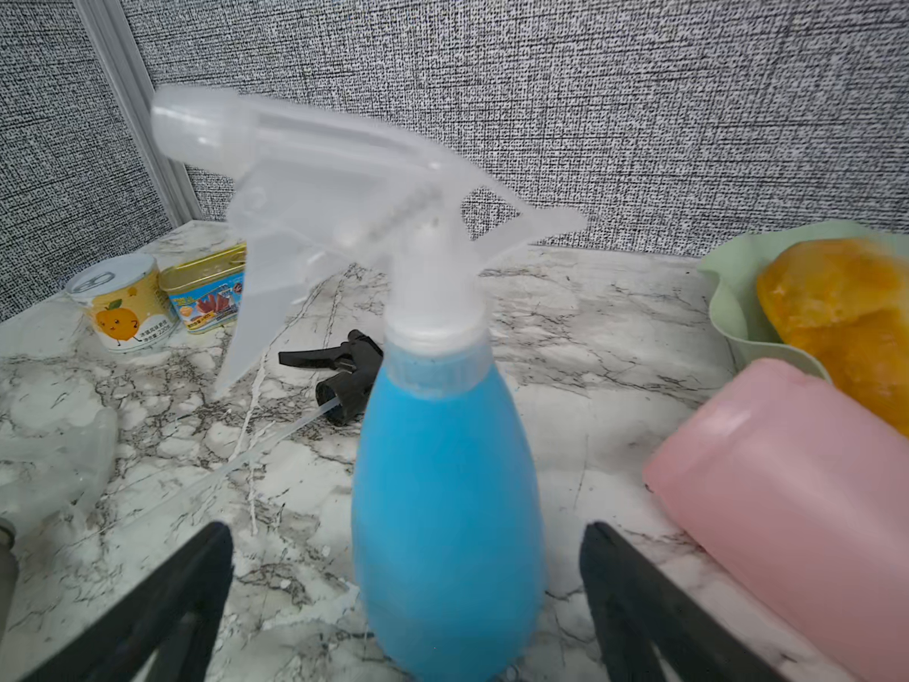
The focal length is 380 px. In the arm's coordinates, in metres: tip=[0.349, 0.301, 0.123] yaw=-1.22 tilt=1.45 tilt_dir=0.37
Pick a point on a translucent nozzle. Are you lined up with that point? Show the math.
Translucent nozzle: pixel (351, 176)
Going straight down, the gripper lands at: (433, 643)
Error right in the image ≈ -0.005 m
Error up in the image ≈ 0.039 m
Image right, in the arm's axes = (cos(yaw), sin(yaw)) = (cos(-1.22), sin(-1.22)) = (0.344, -0.939)
Image up, in the arm's axes = (-sin(yaw), cos(yaw)) = (0.939, 0.344)
Move = error right · image right + error up · image up = -0.005 · (0.344, -0.939) + 0.039 · (0.939, 0.344) = (0.035, 0.018) m
New position = tip + move = (0.349, 0.301) + (0.035, 0.018) = (0.384, 0.319) m
Distance to move = √(0.035² + 0.018²) = 0.039 m
Lined up (within 0.02 m)? 0.039 ≥ 0.02, so no
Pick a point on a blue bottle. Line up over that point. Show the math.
Blue bottle: pixel (447, 501)
Going straight down, the gripper lands at: (433, 643)
Error right in the image ≈ 0.009 m
Error up in the image ≈ 0.016 m
Image right, in the arm's axes = (cos(yaw), sin(yaw)) = (cos(-1.22), sin(-1.22)) = (0.344, -0.939)
Image up, in the arm's axes = (-sin(yaw), cos(yaw)) = (0.939, 0.344)
Move = error right · image right + error up · image up = 0.009 · (0.344, -0.939) + 0.016 · (0.939, 0.344) = (0.018, -0.003) m
New position = tip + move = (0.349, 0.301) + (0.018, -0.003) = (0.367, 0.298) m
Distance to move = √(0.018² + (-0.003)²) = 0.018 m
Lined up before moving (within 0.02 m)? 0.018 < 0.02, so yes
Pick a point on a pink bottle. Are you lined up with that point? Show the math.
Pink bottle: pixel (822, 501)
Going straight down, the gripper lands at: (433, 643)
Error right in the image ≈ 0.145 m
Error up in the image ≈ 0.034 m
Image right, in the arm's axes = (cos(yaw), sin(yaw)) = (cos(-1.22), sin(-1.22)) = (0.344, -0.939)
Image up, in the arm's axes = (-sin(yaw), cos(yaw)) = (0.939, 0.344)
Move = error right · image right + error up · image up = 0.145 · (0.344, -0.939) + 0.034 · (0.939, 0.344) = (0.082, -0.124) m
New position = tip + move = (0.349, 0.301) + (0.082, -0.124) = (0.431, 0.177) m
Distance to move = √(0.082² + (-0.124)²) = 0.149 m
Lined up (within 0.02 m)? 0.149 ≥ 0.02, so no
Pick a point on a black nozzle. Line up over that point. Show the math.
Black nozzle: pixel (345, 366)
Going straight down, the gripper lands at: (433, 643)
Error right in the image ≈ -0.067 m
Error up in the image ≈ 0.190 m
Image right, in the arm's axes = (cos(yaw), sin(yaw)) = (cos(-1.22), sin(-1.22)) = (0.344, -0.939)
Image up, in the arm's axes = (-sin(yaw), cos(yaw)) = (0.939, 0.344)
Move = error right · image right + error up · image up = -0.067 · (0.344, -0.939) + 0.190 · (0.939, 0.344) = (0.155, 0.128) m
New position = tip + move = (0.349, 0.301) + (0.155, 0.128) = (0.504, 0.429) m
Distance to move = √(0.155² + 0.128²) = 0.201 m
Lined up before moving (within 0.02 m)? 0.201 ≥ 0.02, so no
